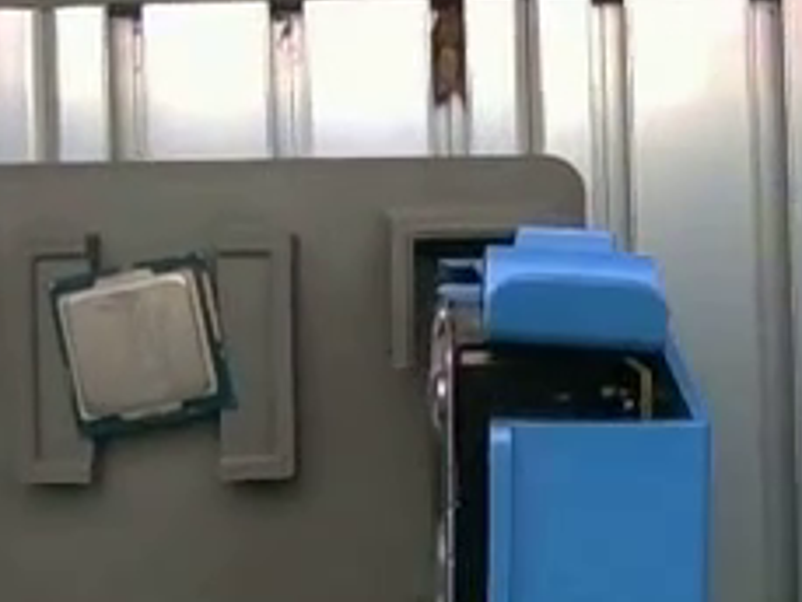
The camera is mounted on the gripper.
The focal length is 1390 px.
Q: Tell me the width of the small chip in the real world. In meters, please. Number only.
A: 0.036
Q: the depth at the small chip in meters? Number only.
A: 0.322
